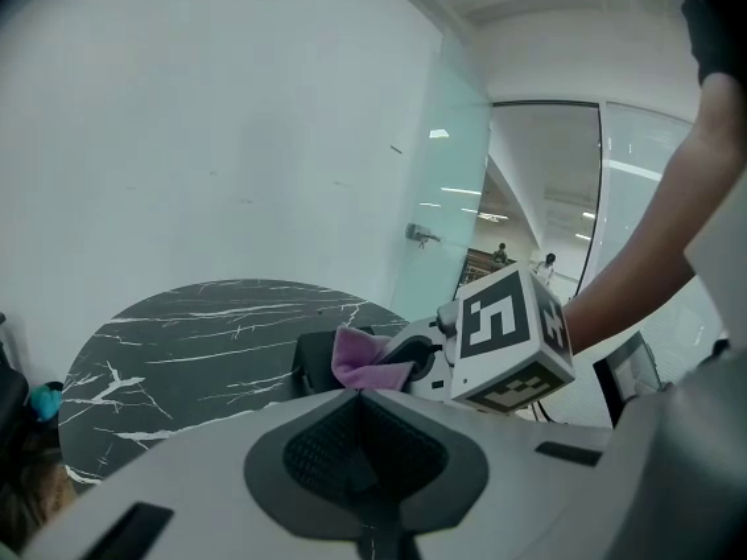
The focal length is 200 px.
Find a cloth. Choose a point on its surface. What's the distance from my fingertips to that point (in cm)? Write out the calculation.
Where the fingertips would meet: pixel (371, 386), depth ≈ 11.0 cm
Cloth: pixel (362, 355), depth ≈ 23.1 cm
Ahead = object depth − fingertip depth = 23.1 − 11.0 = 12.1 cm
Right of the fingertips ≈ -0.3 cm
Down from the fingertips ≈ 2.0 cm
Distance = √(ahead² + right² + down²) = √(12.1² + (-0.3)² + 2.0²) = 12.3 cm
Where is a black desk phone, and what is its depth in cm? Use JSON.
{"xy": [317, 359], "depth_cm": 23.3}
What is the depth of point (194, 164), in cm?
45.9
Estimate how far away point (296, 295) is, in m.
0.641
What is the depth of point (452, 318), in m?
0.155
